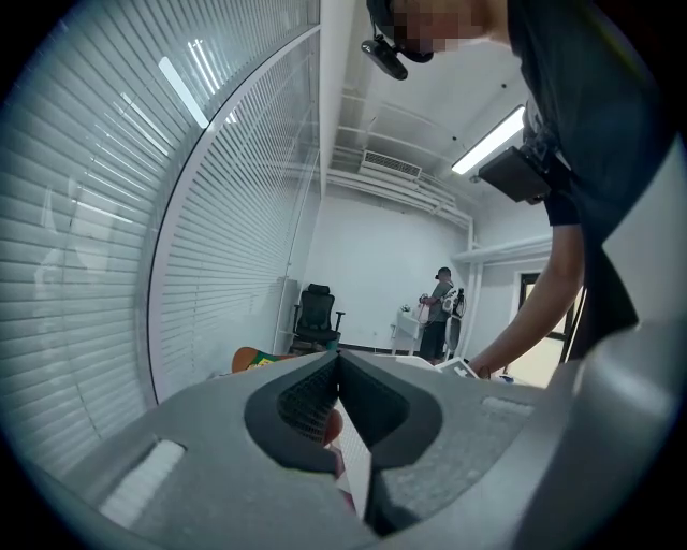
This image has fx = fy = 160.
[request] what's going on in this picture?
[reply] a fisheye view over a gripper's dark jaws shows a person leaning in close with gear strapped on, in a white room with window blinds and someone else standing in the background.
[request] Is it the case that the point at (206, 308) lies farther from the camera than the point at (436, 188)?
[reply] nope
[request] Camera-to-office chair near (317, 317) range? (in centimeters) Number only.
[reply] 236
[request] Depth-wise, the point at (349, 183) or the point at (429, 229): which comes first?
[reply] point at (349, 183)
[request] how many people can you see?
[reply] there are two people.
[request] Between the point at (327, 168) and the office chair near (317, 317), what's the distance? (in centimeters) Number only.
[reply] 230
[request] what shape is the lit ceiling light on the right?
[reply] it's a long, thin rectangle.
